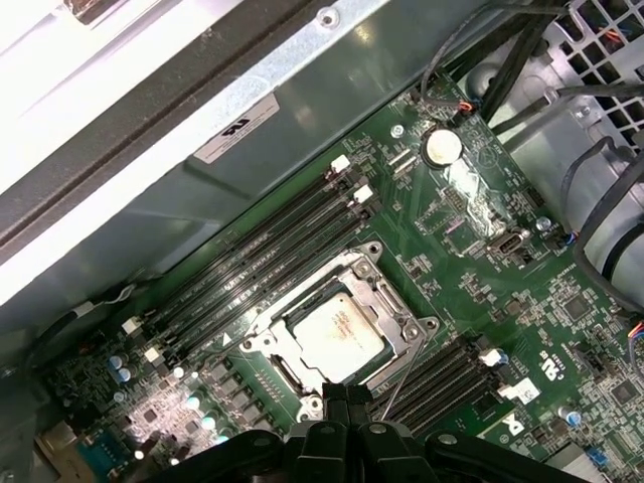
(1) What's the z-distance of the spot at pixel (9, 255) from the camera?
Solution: It's about 8.7 centimeters away.
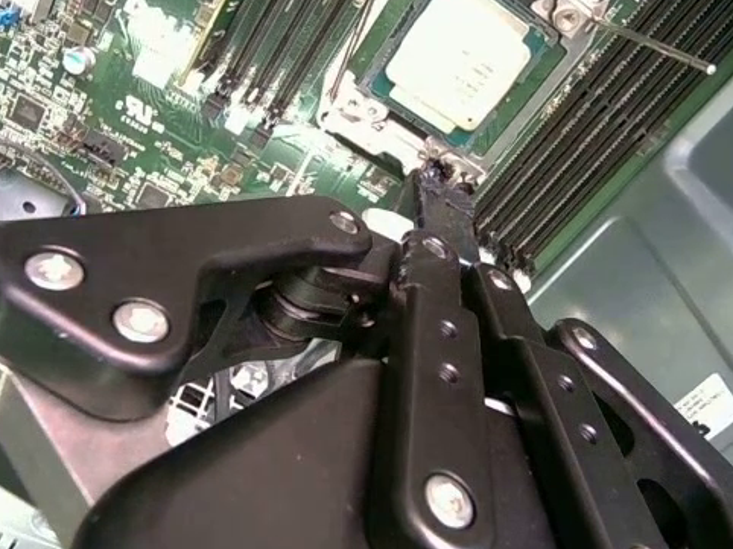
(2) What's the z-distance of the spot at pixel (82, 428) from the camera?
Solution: It's about 6.8 centimeters away.
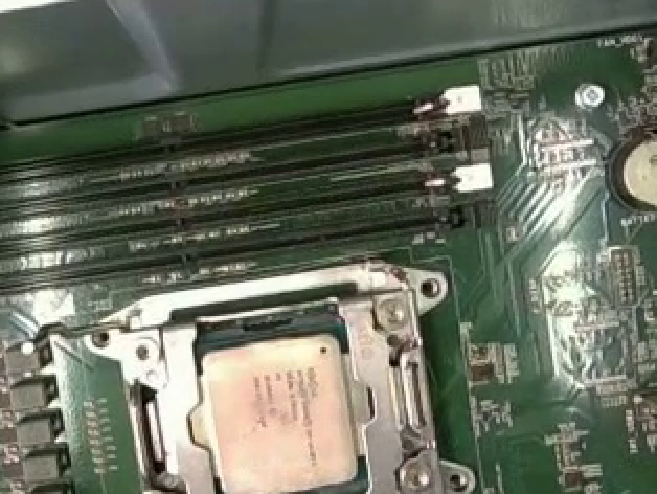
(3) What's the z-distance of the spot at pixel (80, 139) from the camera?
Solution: It's about 22.6 centimeters away.
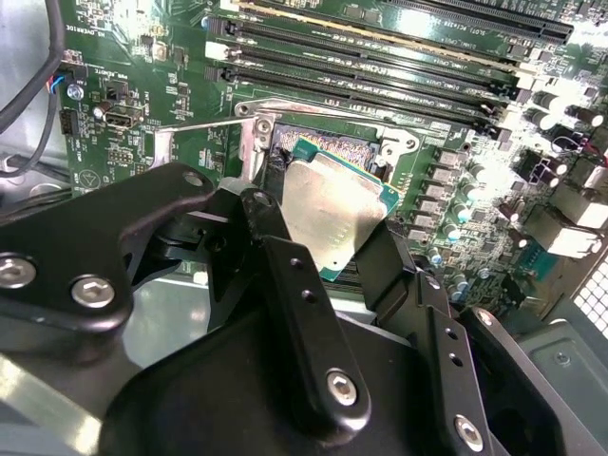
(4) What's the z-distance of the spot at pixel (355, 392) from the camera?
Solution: It's about 6.5 centimeters away.
